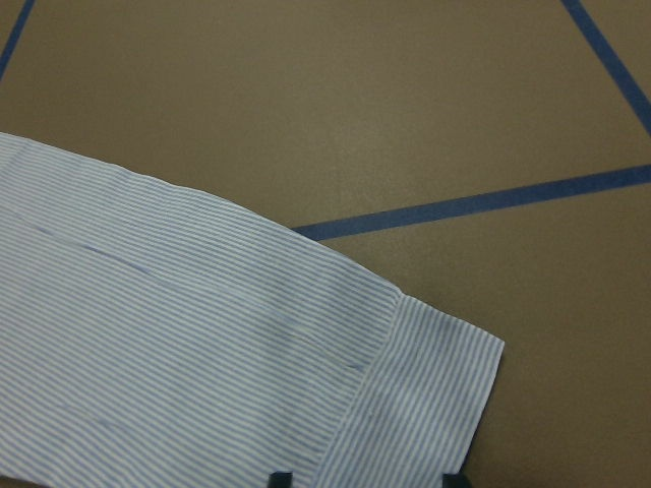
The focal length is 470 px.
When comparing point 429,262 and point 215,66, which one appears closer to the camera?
point 429,262

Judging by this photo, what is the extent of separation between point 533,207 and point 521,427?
99 millimetres

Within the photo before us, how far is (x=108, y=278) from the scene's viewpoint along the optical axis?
234 mm

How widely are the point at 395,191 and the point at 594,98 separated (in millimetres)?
119

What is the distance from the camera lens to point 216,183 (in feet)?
0.84

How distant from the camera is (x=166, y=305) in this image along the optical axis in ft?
0.73

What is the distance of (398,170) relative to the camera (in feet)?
0.79

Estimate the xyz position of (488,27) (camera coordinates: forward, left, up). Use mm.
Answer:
(290, -100, 133)

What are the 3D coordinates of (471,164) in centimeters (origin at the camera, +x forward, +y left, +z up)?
(23.7, -7.3, 4.0)

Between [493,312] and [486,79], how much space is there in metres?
0.14

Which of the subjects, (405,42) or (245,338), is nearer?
(245,338)

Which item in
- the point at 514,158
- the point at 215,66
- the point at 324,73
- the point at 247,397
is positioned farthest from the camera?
the point at 215,66

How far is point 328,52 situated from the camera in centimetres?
30.1

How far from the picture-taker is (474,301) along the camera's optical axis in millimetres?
198

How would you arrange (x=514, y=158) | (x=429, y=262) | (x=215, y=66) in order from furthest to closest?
(x=215, y=66), (x=514, y=158), (x=429, y=262)

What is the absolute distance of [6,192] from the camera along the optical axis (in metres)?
0.28

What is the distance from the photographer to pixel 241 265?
0.740 ft

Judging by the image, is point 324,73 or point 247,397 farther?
point 324,73

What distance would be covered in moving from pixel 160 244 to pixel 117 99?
0.13 metres

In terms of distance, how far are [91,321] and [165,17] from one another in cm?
24.4

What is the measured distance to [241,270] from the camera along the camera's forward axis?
22.5 cm

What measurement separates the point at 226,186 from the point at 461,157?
125 mm

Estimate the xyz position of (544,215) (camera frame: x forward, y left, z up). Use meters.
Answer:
(0.215, -0.100, 0.013)
